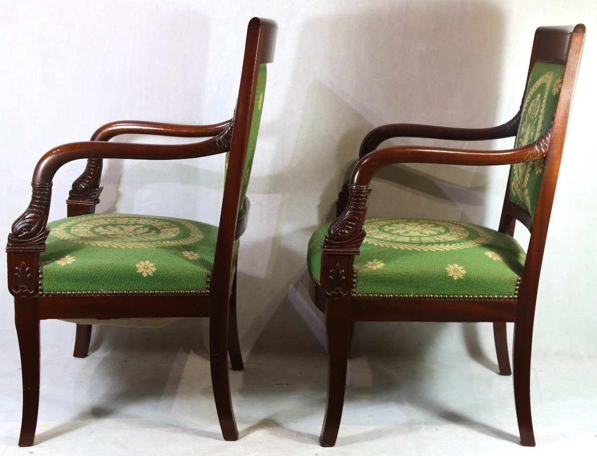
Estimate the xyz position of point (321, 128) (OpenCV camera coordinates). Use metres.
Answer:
(0.08, -0.34, 2.19)

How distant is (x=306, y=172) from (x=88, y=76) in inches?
31.2

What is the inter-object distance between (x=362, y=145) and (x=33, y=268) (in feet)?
3.48

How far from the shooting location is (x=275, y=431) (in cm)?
183

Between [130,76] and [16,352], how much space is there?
1044mm

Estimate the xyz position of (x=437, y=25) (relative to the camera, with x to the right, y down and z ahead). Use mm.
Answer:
(457, -666, 2104)

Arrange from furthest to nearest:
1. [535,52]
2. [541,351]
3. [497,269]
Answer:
[541,351], [535,52], [497,269]

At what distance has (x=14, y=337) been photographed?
230cm

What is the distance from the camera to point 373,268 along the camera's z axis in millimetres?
1625

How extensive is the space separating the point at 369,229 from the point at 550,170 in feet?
1.69

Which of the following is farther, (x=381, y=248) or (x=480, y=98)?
(x=480, y=98)

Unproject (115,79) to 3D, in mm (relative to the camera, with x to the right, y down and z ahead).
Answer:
(-605, -491, 2111)

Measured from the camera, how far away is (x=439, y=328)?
7.75 feet

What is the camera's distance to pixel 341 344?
1682mm

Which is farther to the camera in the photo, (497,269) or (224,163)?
(224,163)

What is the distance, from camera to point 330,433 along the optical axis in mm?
1751

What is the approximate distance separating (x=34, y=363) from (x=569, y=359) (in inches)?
72.7

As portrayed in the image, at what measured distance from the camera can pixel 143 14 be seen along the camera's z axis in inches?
81.3

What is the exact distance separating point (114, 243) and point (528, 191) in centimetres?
113

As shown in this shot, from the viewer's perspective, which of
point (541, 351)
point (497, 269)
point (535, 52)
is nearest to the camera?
point (497, 269)

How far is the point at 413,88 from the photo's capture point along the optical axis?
2152mm

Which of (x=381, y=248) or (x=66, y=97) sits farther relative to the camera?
(x=66, y=97)

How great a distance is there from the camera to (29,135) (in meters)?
2.15
